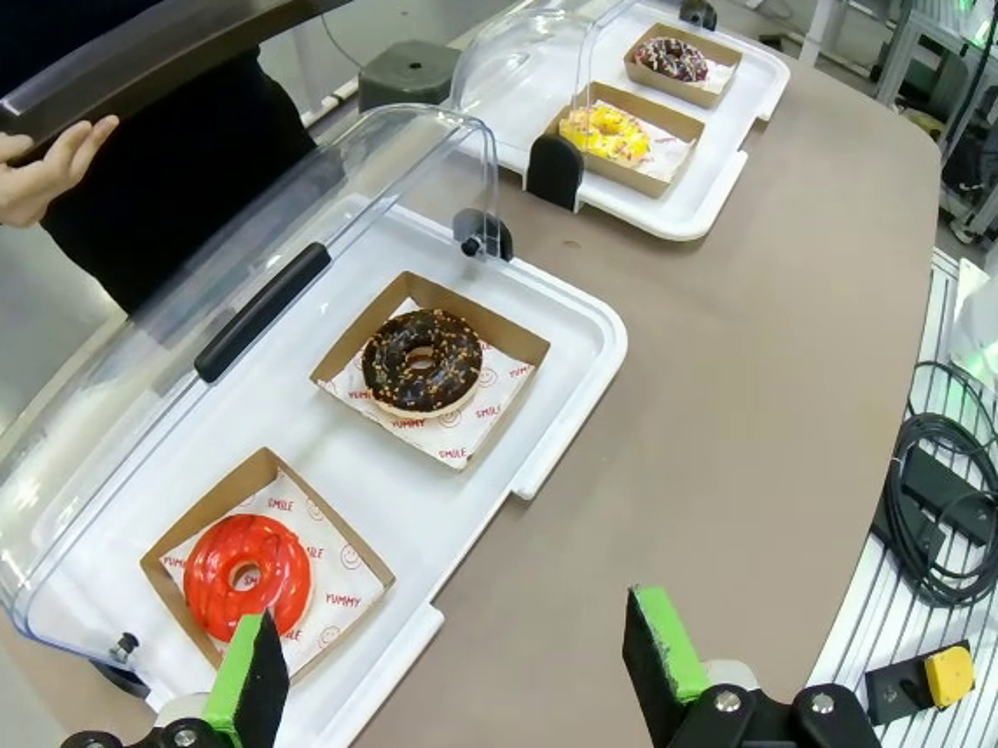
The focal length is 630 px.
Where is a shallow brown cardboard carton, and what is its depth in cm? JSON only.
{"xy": [257, 472], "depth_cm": 45.6}
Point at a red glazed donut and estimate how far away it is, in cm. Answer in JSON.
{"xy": [242, 542], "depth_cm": 42.0}
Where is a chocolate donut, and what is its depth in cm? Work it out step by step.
Position in the image: (422, 360)
Edges: (362, 363), (481, 363)
Apparent span = 481 - 362 = 119 px
True span ~ 9.1 cm
Depth = focal length * true span / apparent span = 630 * 9.1 / 119 = 48.2 cm
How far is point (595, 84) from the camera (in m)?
0.643
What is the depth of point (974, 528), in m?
0.541
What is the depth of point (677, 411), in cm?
48.9
